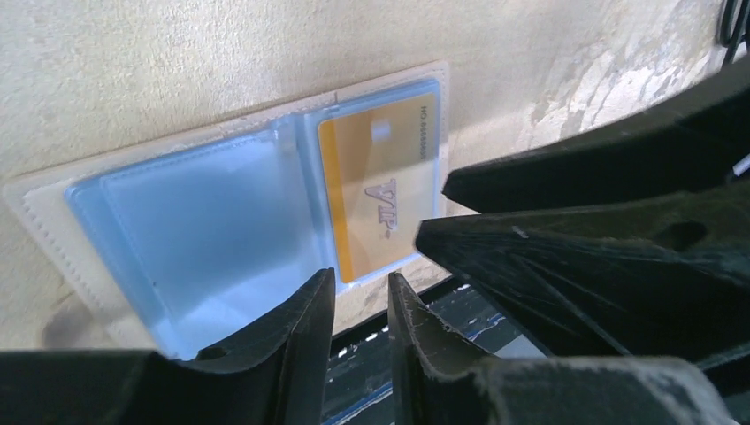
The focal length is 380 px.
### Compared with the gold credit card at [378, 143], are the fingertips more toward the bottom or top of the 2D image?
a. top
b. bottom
b

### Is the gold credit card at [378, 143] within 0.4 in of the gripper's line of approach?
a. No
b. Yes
a

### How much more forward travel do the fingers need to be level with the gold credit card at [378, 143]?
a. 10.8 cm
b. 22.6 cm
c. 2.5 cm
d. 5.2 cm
d

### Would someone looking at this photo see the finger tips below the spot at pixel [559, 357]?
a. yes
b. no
b

